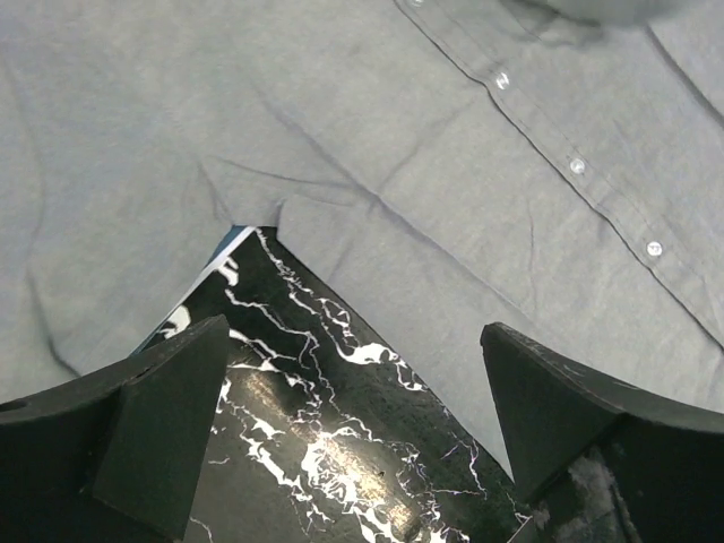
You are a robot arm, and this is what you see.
**Is pixel [550, 377] more distant from the camera than 4.8 centimetres?**
yep

**Range to pixel [225, 517], in centimetres?**
29.7

**Would pixel [226, 258] be more than 10 centimetres from the camera in this shot?**
yep

**Tell me the distance from the viewpoint to pixel [232, 404]. Give it in centimetres.**
30.1

**What is the distance between the camera and pixel [257, 36], in centimetres?**
30.9

**Of pixel [6, 328] and pixel [382, 136], which is a longer way from the camera?**
pixel [382, 136]

